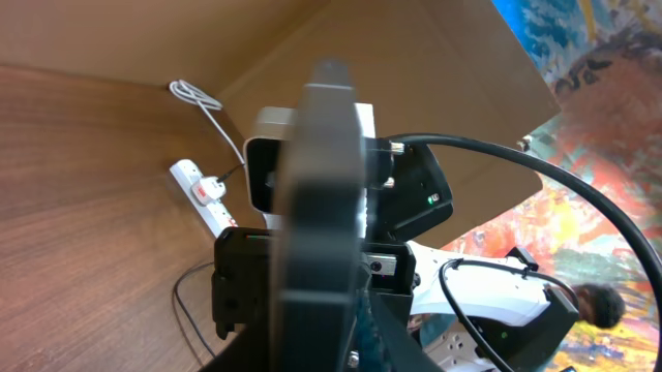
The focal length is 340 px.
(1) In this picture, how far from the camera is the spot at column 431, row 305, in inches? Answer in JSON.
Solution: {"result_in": 12.6}
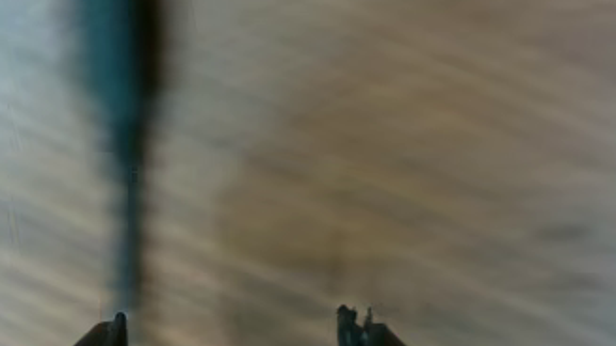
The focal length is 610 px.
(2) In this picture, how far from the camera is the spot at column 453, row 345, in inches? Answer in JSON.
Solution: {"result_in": 4.3}
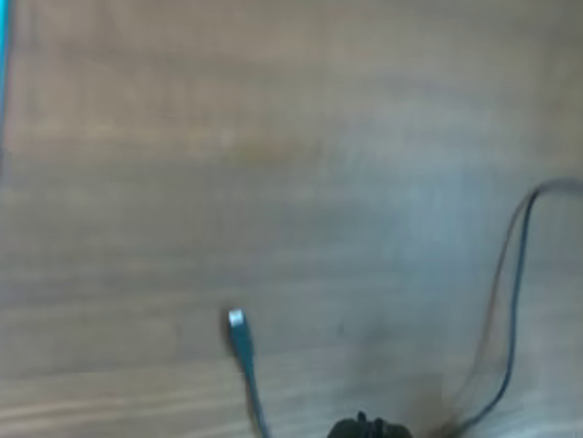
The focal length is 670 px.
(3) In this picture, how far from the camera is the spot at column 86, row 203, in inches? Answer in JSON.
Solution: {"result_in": 14.8}
